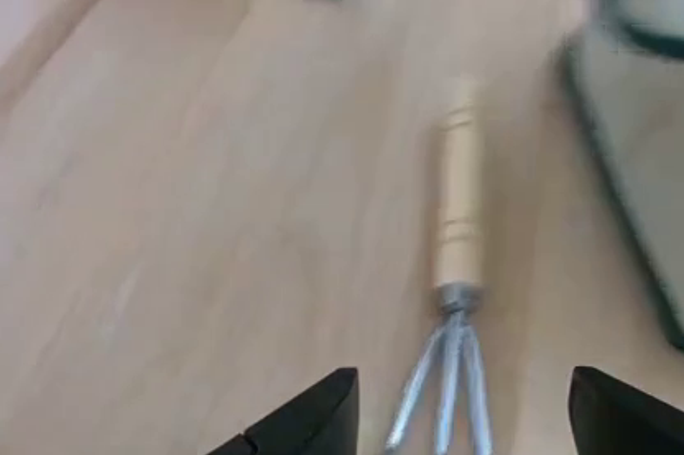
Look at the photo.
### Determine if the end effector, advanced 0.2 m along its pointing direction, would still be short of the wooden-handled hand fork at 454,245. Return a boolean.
False

